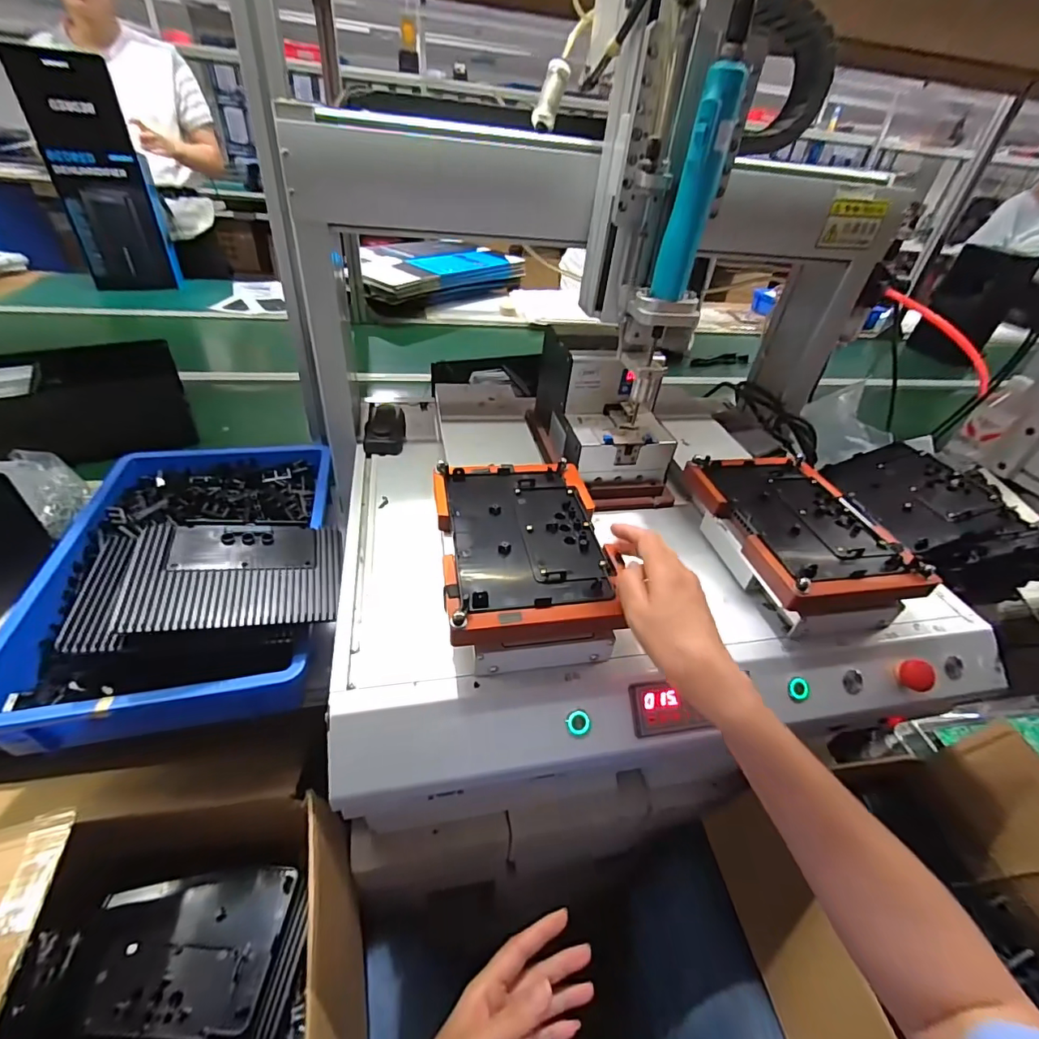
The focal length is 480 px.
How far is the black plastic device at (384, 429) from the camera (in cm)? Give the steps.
Edges: (384, 402), (384, 456)
Actual size ≈ 7.6 cm
Size in the image = 456 - 402 = 54 px
Depth = focal length * actual size / size in the image = 480 * 7.6 / 54 = 67.6 cm
